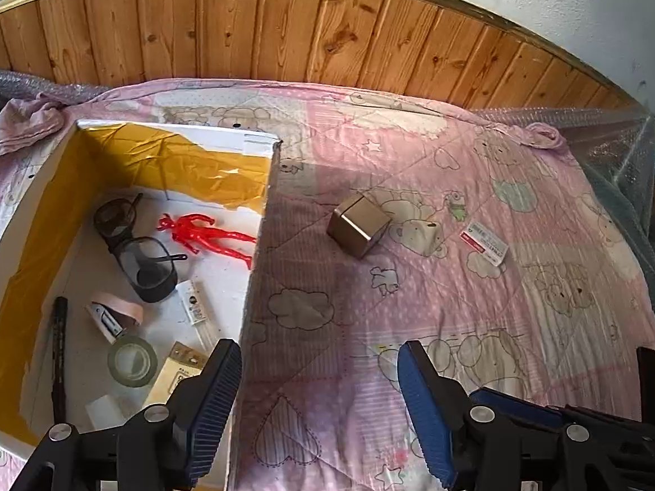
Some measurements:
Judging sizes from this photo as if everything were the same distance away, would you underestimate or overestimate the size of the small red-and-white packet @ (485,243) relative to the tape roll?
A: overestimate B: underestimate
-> B: underestimate
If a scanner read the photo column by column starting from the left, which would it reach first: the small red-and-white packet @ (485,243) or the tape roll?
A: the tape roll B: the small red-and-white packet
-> A: the tape roll
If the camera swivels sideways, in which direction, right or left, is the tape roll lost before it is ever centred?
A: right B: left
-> A: right
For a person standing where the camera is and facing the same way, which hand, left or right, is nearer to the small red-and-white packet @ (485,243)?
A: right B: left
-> A: right
